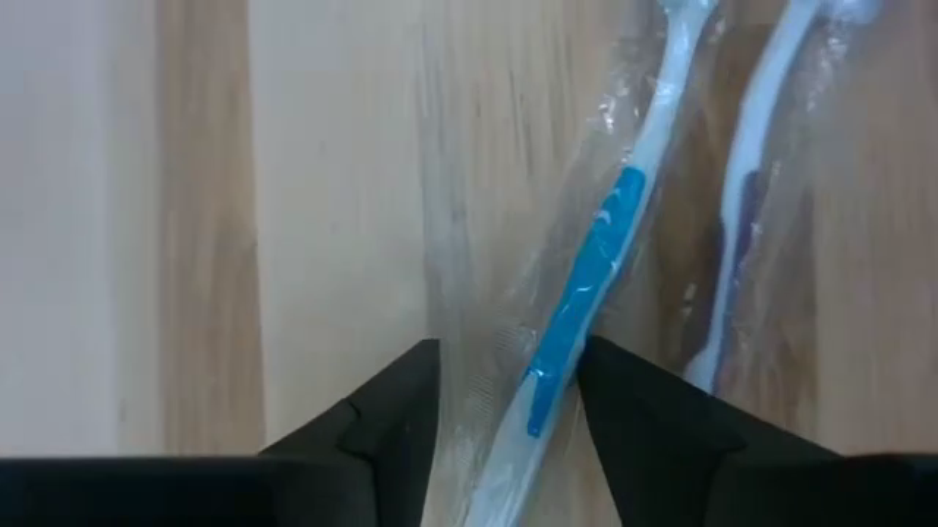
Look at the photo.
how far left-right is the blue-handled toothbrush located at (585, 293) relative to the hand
Right by 1.4 cm.
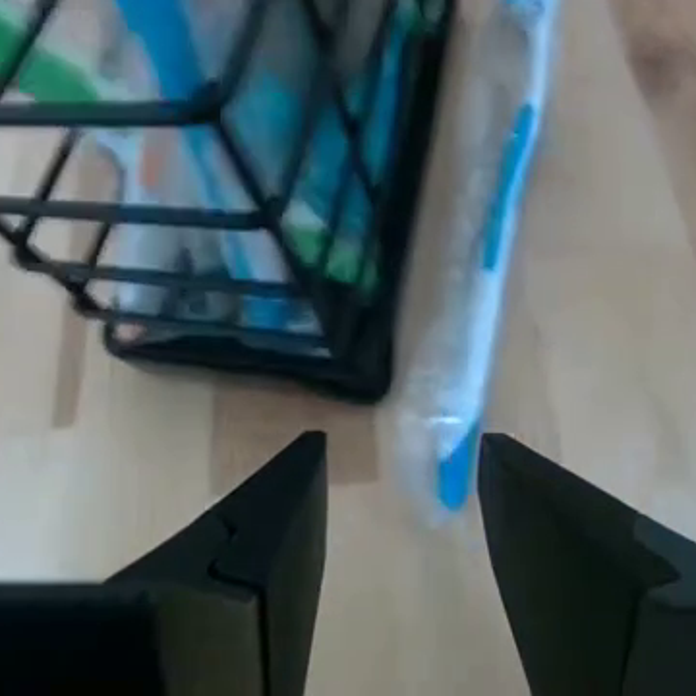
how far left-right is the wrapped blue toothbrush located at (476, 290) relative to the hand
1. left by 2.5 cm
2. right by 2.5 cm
2
